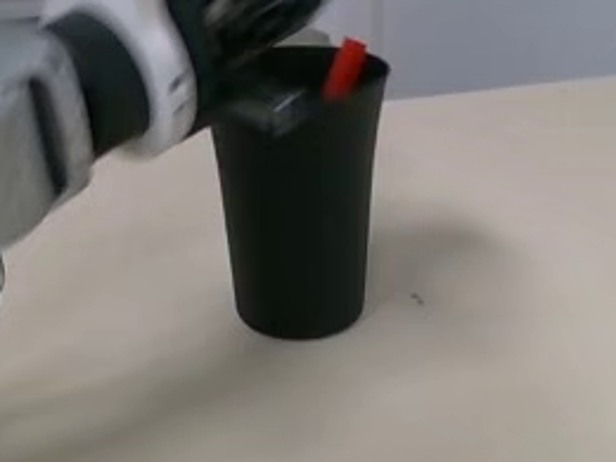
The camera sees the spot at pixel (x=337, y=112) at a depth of 14.1in.
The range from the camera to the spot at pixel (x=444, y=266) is 18.5in.
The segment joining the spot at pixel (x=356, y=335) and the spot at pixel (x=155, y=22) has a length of 7.3in.
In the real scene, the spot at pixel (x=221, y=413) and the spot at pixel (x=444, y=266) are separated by 6.0in, point to point.
